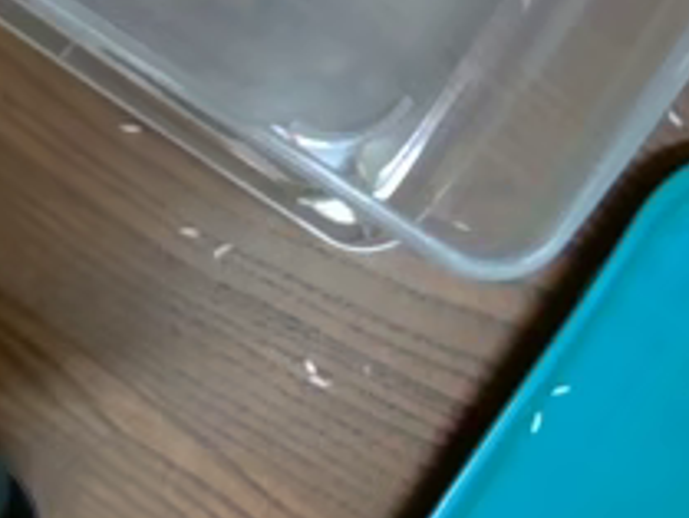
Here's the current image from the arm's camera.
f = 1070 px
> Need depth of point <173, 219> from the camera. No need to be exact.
about 32 centimetres
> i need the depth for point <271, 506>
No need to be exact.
about 34 centimetres
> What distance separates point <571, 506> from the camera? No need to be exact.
about 36 centimetres
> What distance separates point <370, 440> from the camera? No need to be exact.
about 35 centimetres
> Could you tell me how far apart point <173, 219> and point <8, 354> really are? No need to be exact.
about 6 centimetres
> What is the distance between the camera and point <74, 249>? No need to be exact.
about 32 centimetres
